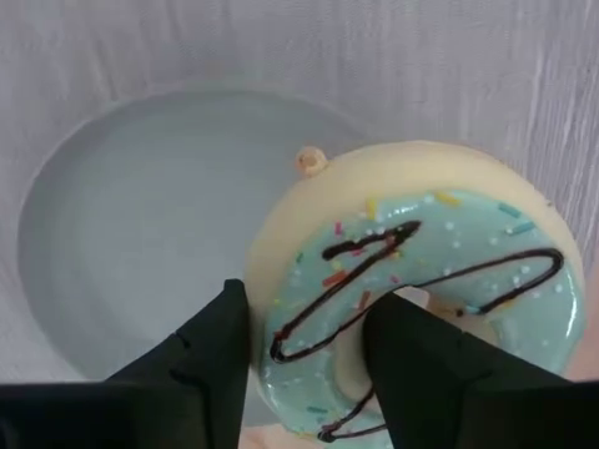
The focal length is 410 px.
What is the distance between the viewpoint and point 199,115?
161 mm

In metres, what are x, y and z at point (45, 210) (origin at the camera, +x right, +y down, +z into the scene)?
(-0.122, -0.007, 0.183)

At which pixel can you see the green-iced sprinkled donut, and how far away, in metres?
(428, 287), 0.091 metres

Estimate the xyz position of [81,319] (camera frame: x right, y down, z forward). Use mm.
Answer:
(-120, 53, 213)

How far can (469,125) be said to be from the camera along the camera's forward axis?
18.6cm

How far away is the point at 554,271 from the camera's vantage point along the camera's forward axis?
0.094m

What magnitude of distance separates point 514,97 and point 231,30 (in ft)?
0.406

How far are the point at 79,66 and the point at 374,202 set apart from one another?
5.54 inches

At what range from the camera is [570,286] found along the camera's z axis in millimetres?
96

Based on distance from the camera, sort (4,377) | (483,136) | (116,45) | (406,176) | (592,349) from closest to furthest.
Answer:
(406,176) < (116,45) < (483,136) < (4,377) < (592,349)

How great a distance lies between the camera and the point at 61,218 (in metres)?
0.186

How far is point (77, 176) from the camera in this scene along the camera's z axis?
175 millimetres

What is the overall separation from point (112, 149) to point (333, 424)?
0.139 metres

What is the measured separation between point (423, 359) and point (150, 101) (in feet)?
0.478

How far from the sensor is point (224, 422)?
69mm

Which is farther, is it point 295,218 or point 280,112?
point 280,112

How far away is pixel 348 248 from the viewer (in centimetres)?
8.5
